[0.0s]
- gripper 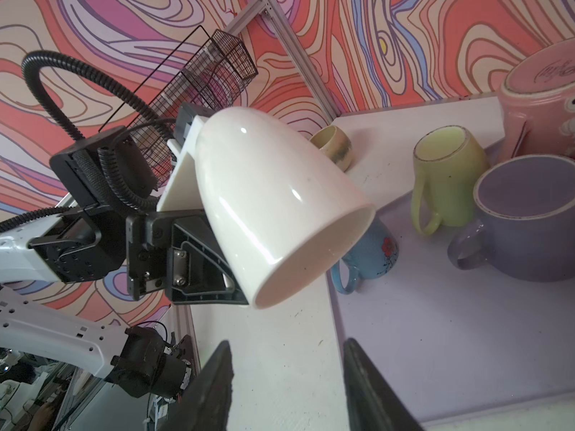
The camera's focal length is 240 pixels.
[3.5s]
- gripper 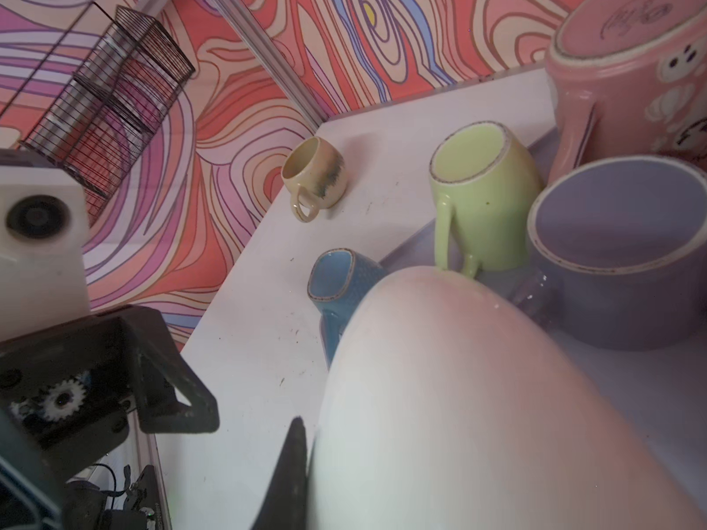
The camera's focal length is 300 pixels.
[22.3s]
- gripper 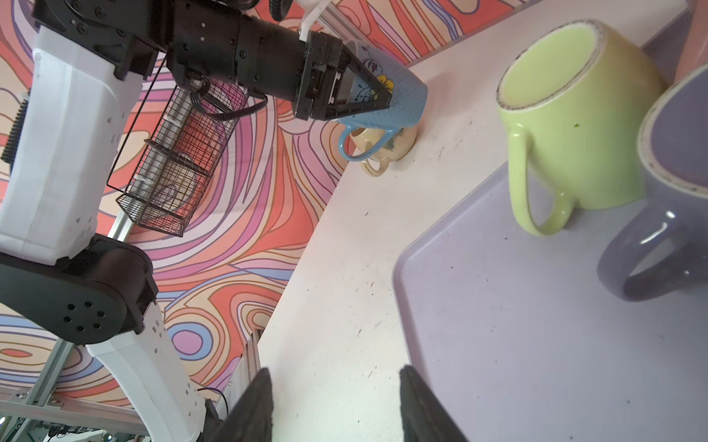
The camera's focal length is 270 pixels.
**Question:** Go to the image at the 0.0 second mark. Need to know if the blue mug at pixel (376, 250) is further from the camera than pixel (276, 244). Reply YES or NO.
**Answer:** YES

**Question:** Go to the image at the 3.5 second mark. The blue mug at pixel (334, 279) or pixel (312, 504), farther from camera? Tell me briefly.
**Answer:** the blue mug at pixel (334, 279)

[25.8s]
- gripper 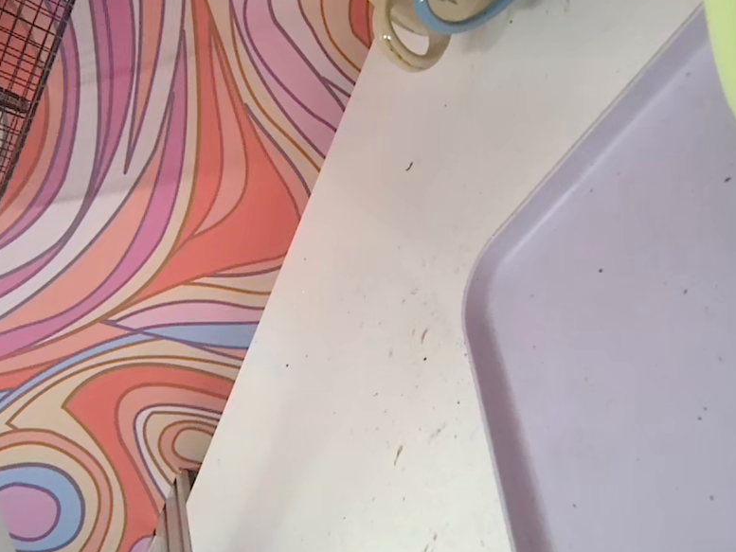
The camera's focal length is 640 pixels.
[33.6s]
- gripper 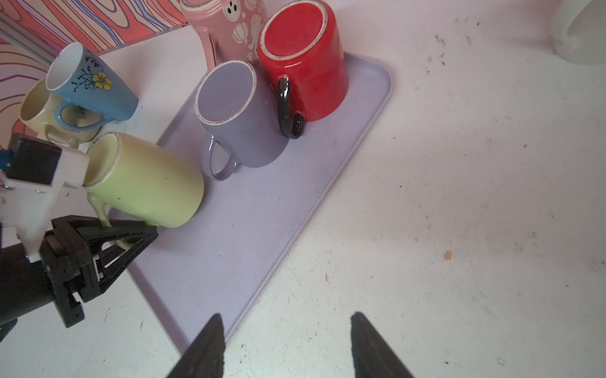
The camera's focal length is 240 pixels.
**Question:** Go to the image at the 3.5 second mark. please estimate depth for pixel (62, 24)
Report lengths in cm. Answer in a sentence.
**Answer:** That's 41.8cm.

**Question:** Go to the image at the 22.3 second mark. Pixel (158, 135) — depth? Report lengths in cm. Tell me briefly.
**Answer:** Roughly 51.8cm from the viewpoint.

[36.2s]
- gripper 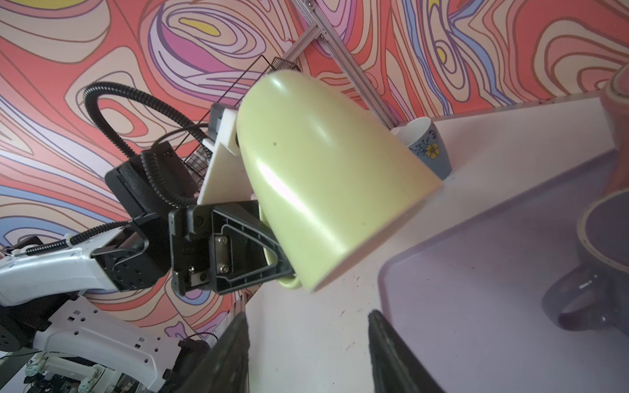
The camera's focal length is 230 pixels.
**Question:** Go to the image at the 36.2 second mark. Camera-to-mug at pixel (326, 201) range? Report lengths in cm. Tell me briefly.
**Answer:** Approximately 9.5cm.

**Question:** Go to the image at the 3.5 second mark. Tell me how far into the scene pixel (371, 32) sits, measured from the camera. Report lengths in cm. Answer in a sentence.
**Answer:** The depth is 50.3cm.

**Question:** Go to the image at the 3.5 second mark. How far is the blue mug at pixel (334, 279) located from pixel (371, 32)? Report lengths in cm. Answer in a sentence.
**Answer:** The distance is about 45.3cm.

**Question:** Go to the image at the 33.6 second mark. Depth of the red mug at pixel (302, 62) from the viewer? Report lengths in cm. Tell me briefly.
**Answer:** Roughly 22.1cm.

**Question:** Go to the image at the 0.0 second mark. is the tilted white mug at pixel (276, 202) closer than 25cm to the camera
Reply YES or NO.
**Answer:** YES

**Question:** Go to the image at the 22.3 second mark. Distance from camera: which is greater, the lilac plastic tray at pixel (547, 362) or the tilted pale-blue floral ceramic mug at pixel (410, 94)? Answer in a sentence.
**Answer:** It would be the tilted pale-blue floral ceramic mug.

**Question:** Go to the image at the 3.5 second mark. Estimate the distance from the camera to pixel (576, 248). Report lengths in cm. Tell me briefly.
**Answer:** Close to 18.2cm.

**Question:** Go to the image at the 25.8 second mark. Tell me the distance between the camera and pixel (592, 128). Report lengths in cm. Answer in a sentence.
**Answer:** The camera is 28.1cm from pixel (592, 128).

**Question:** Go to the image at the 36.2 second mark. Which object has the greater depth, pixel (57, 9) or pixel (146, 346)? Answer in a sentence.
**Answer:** Pixel (57, 9) lies farther out.

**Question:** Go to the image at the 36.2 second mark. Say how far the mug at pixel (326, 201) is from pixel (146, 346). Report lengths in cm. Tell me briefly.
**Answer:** roughly 46.4cm

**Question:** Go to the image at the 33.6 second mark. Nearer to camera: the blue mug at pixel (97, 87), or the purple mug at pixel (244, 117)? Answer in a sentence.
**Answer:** That's the purple mug.

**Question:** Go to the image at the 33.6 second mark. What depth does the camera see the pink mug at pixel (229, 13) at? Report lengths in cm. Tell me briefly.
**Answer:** Maybe 24.2cm.

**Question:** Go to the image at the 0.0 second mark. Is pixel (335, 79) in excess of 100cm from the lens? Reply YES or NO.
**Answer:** NO

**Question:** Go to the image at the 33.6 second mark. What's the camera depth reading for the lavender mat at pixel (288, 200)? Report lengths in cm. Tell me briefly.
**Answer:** Maybe 27.4cm.

